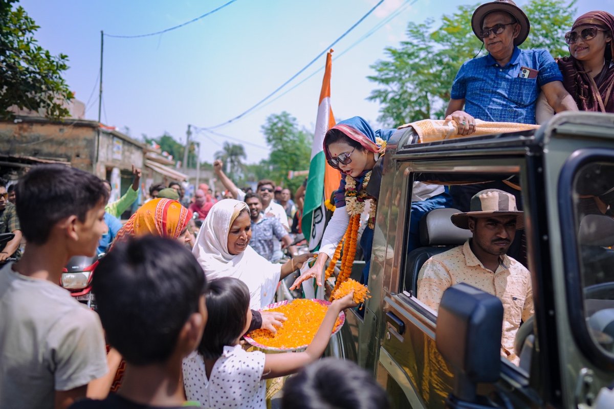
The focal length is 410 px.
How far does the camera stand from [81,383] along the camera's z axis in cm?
127

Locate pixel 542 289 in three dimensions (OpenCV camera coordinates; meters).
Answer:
(0.68, 0.24, 1.17)

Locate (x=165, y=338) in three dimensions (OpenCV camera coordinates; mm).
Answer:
(-397, 374, 1139)

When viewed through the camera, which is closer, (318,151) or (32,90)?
(318,151)

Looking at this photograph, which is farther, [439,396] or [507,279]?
[507,279]

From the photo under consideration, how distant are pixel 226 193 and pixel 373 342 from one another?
9.38m

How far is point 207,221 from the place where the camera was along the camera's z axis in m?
2.90

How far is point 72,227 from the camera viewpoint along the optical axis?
4.57 ft

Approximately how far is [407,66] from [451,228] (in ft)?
31.6

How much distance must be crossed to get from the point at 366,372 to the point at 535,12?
1207 centimetres

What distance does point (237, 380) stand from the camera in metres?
1.68

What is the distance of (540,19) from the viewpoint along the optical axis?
33.8 feet

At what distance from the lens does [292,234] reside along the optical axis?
9883mm

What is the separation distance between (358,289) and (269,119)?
28.8 m

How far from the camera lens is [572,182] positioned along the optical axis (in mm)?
1187

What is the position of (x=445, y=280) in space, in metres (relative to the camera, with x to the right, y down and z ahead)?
(0.81, 0.45, 2.39)

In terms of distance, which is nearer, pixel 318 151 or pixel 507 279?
pixel 507 279

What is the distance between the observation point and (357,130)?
293 cm

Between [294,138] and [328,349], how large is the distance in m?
27.4

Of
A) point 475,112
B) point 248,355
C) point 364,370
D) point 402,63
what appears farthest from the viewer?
point 402,63

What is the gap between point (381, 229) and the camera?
2.23 m

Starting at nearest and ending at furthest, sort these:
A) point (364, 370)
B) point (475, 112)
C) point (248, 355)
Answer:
point (364, 370)
point (248, 355)
point (475, 112)

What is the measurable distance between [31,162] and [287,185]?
18306 mm
